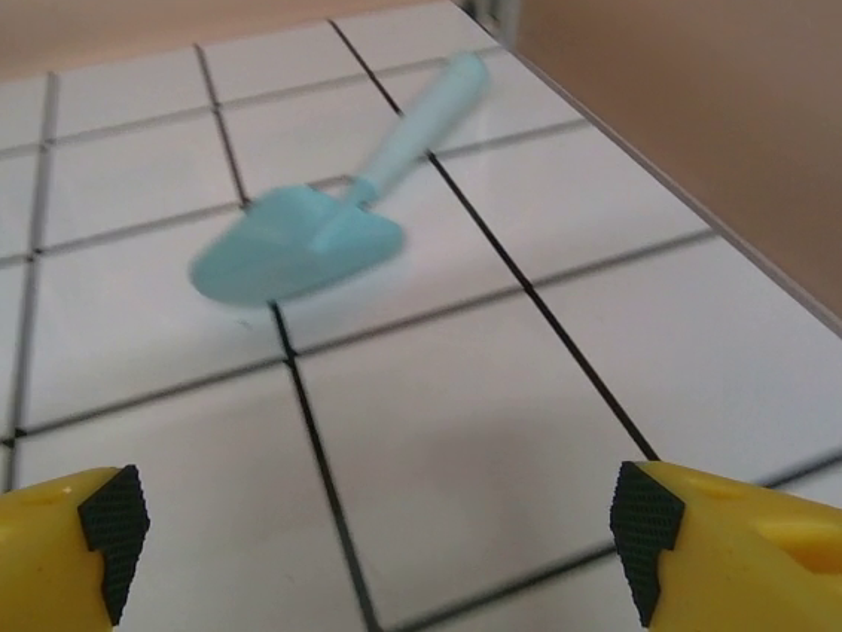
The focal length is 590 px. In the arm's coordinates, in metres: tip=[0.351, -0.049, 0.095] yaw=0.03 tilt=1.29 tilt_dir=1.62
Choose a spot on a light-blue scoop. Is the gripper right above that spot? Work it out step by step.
Light-blue scoop: at (314, 238)
Where the gripper would land: below the picture
Error right in the picture ≈ -0.029 m
Error up in the picture ≈ 0.154 m
Picture right, in the arm's axes = (cos(yaw), sin(yaw)) = (cos(0.03), sin(0.03)) = (1.000, 0.030)
Picture up, in the arm's axes = (-sin(yaw), cos(yaw)) = (-0.030, 1.000)
Move = error right × picture right + error up × picture up = -0.029 × (1.000, 0.030) + 0.154 × (-0.030, 1.000) = (-0.034, 0.153) m
New position = tip + move = (0.351, -0.049) + (-0.034, 0.153) = (0.317, 0.104) m
Length of the move = √((-0.034)² + 0.153²) = 0.157 m
Lined up (within 0.02 m)? 0.157 ≥ 0.02, so no
